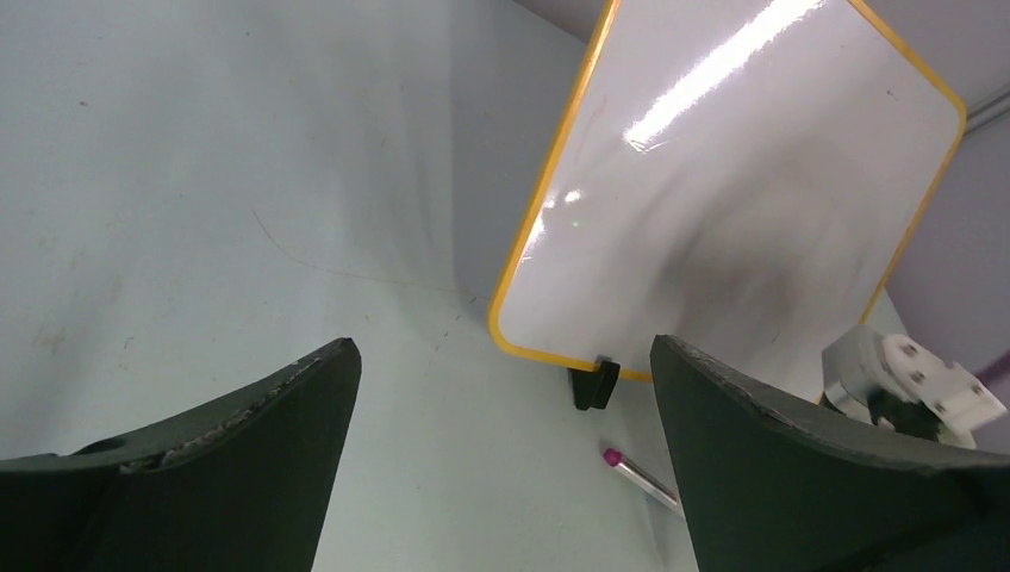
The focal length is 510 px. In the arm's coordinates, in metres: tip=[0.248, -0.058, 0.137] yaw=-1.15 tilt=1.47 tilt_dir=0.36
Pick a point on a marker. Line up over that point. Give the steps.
Marker: at (618, 461)
Where the gripper would land: (360, 459)
Gap right in the image ≈ 0.165 m
Gap up in the image ≈ 0.020 m
Image right, in the arm's axes = (cos(yaw), sin(yaw)) = (cos(-1.15), sin(-1.15)) = (0.408, -0.913)
Image up, in the arm's axes = (-sin(yaw), cos(yaw)) = (0.913, 0.408)
Move = gap right × image right + gap up × image up = 0.165 × (0.408, -0.913) + 0.020 × (0.913, 0.408) = (0.086, -0.142) m
Goal = tip + move = (0.248, -0.058) + (0.086, -0.142) = (0.334, -0.200) m
Distance to move = √(0.086² + (-0.142)²) = 0.166 m
Lined up already (within 0.02 m)? 0.166 ≥ 0.02, so no
